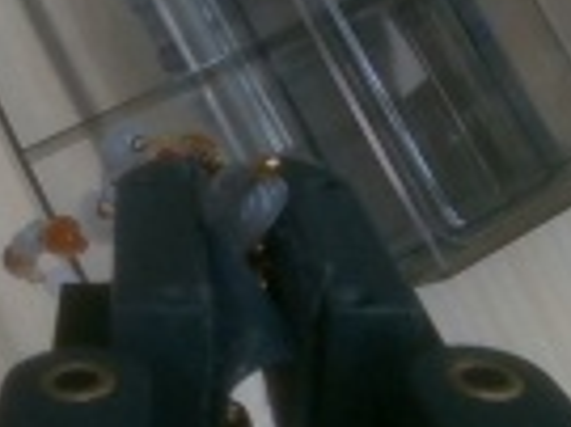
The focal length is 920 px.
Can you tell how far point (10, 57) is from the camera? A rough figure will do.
roughly 33 cm

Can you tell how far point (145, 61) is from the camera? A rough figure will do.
roughly 34 cm

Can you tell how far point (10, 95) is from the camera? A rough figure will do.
roughly 32 cm

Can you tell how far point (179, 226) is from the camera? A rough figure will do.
roughly 10 cm

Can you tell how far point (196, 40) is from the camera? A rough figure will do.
roughly 29 cm

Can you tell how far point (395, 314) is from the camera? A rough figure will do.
roughly 8 cm

